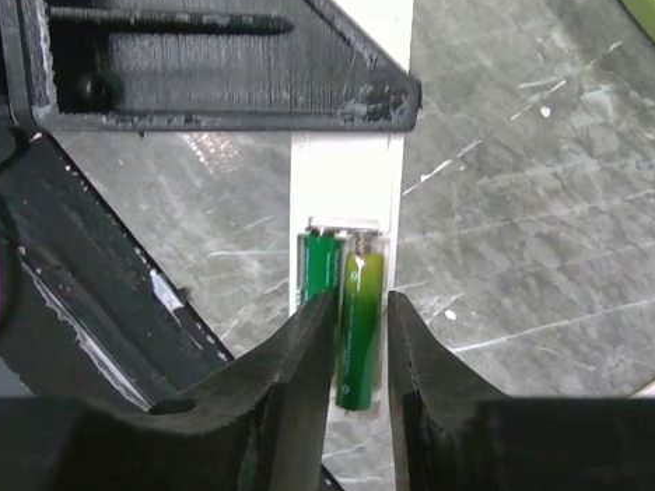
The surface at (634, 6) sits 284 mm from the camera.
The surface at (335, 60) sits 127 mm from the camera.
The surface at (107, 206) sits 356 mm from the camera.
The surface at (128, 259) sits 360 mm from the camera.
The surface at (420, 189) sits 342 mm from the camera.
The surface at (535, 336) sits 360 mm from the camera.
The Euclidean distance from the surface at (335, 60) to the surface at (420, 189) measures 222 mm.
